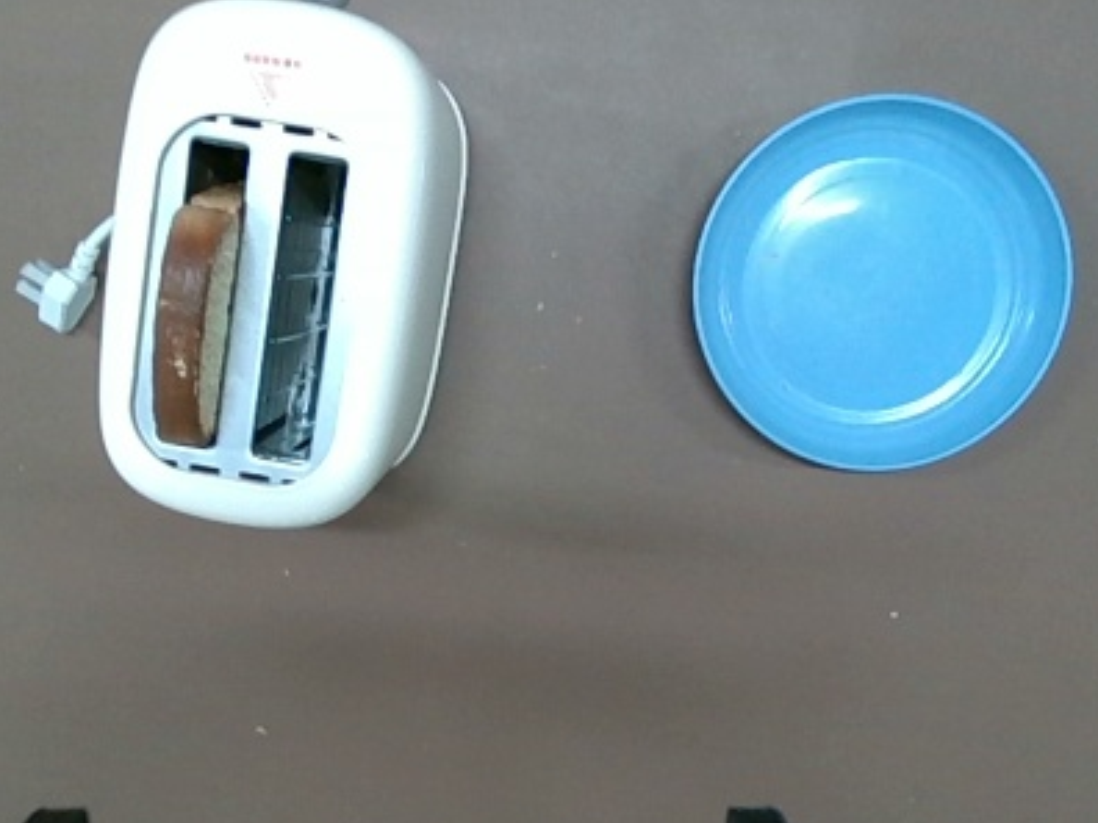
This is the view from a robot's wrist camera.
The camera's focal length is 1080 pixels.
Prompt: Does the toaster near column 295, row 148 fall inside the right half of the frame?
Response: no

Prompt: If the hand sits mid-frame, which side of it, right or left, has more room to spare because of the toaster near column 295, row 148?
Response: right

